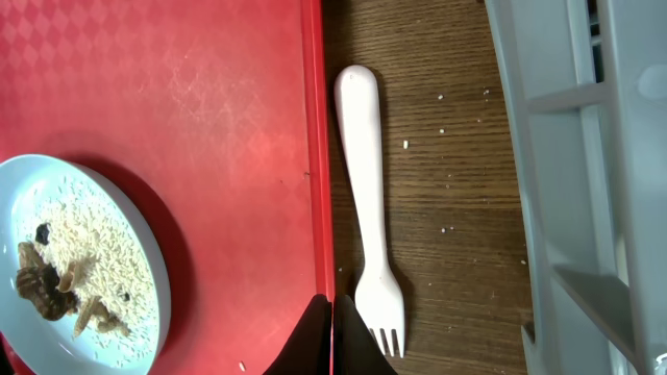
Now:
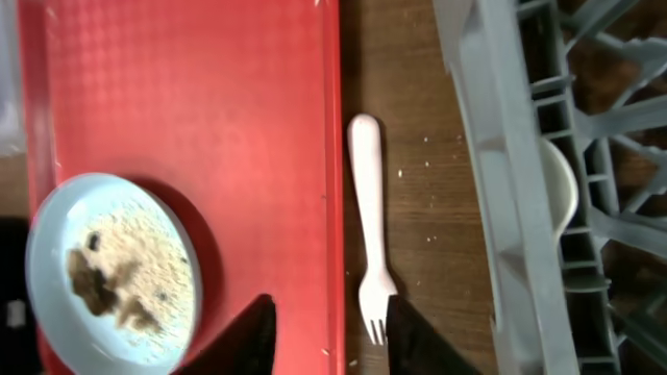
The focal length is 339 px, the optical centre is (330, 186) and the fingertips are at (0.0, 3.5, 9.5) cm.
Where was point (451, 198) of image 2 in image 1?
[474, 176]
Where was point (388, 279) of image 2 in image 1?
[391, 279]
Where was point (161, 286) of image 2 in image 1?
[123, 286]
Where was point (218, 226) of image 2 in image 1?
[183, 216]
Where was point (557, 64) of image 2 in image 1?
out of view
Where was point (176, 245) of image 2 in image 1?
[135, 238]
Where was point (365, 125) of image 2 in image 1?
[358, 80]
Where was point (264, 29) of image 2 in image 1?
out of view
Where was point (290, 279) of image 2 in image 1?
[272, 278]
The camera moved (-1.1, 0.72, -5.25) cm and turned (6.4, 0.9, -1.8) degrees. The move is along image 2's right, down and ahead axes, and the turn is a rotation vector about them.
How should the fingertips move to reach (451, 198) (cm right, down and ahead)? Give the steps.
Same point in image 1: (474, 176)
Lens distortion: small
Corrected for the turn = (474, 176) rotated by (-6.4, -0.9, 1.8) degrees = (468, 218)
Disparity in y = 218 − 198 = 20 px
Pixels from centre = 218 − 186 = 32 px
Depth = (focal length × move down − pixels from centre × move ahead) / disparity = (339 × 0.72 − 32 × (-5.25)) / 20 = (244.08 − (-168)) / 20 = 412.08 / 20 = 20.6 cm
Right of the camera = (x − centre x) × depth / focal length = (451 − 330) × 20.6 / 339 = 7.4 cm
Down from the camera = (y − centre y) × depth / focal length = (198 − 186) × 20.6 / 339 = 0.7 cm
From the fingertips = (right, down, depth) − fingertips = (7.4, 0.7, 20.6) − (0.0, 3.5, 9.5) = (7.4, -2.8, 11.1) cm
Would the fingertips close on that exact spot? no
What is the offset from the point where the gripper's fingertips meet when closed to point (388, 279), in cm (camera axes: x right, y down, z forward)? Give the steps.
Same point in image 1: (391, 279)
Lens distortion: small
Corrected for the turn = (391, 279) rotated by (-6.4, -0.9, 1.8) degrees = (384, 323)
Disparity in y = 323 − 279 = 44 px
Pixels from centre = 323 − 186 = 137 px
Depth = (focal length × move down − pixels from centre × move ahead) / disparity = (339 × 0.72 − 137 × (-5.25)) / 44 = (244.08 − (-719.25)) / 44 = 963.33 / 44 = 21.9 cm
Right of the camera = (x − centre x) × depth / focal length = (388 − 330) × 21.9 / 339 = 3.7 cm
Down from the camera = (y − centre y) × depth / focal length = (279 − 186) × 21.9 / 339 = 6.0 cm
From the fingertips = (right, down, depth) − fingertips = (3.7, 6.0, 21.9) − (0.0, 3.5, 9.5) = (3.7, 2.5, 12.4) cm
Would the fingertips close on that exact spot? no
